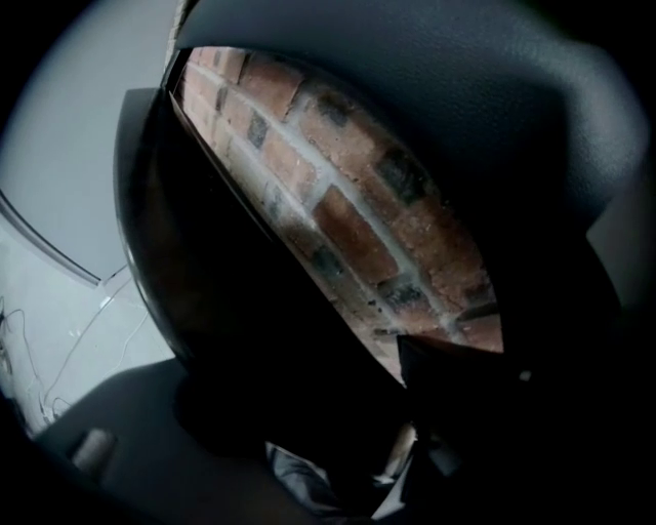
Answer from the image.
From the viewpoint of this photo, pixel (289, 151) is 14 cm away.
In the real scene, pixel (243, 146) and pixel (289, 151) are separated by 10 cm, point to point.
Comparing pixel (310, 125) with pixel (243, 146), the object at greater depth is pixel (243, 146).
Along the camera's viewing axis, pixel (268, 134) is 14 cm out.
Between pixel (383, 242) and pixel (334, 273), the object deeper in the scene is pixel (334, 273).
The depth of pixel (295, 189) is 16 cm.
Taking depth into account, pixel (268, 134) and pixel (383, 242) are 17 cm apart.
